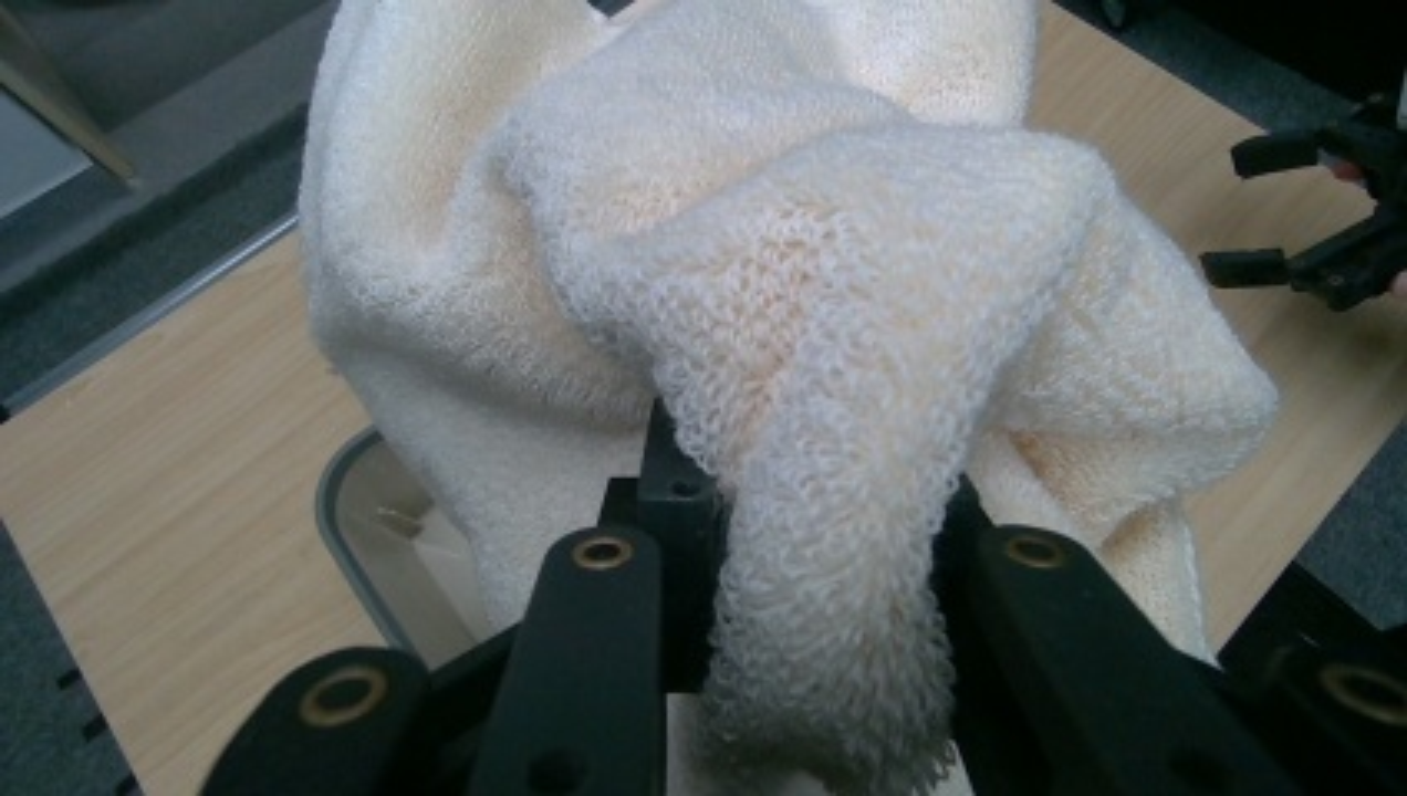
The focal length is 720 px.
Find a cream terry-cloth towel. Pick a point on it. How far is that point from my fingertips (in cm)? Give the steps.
Where the fingertips would meet: pixel (765, 446), depth ≈ 11.4 cm
Cream terry-cloth towel: pixel (721, 207), depth ≈ 8.4 cm
Ahead = object depth - fingertip depth = 8.4 - 11.4 = -3.0 cm
Right of the fingertips ≈ -0.8 cm
Down from the fingertips ≈ -3.0 cm
Straight-line distance = √(ahead² + right² + down²) = √((-3.0)² + (-0.8)² + (-3.0)²) = 4.3 cm
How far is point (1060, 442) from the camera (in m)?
0.098
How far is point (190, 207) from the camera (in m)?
1.288
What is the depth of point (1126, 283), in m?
0.088
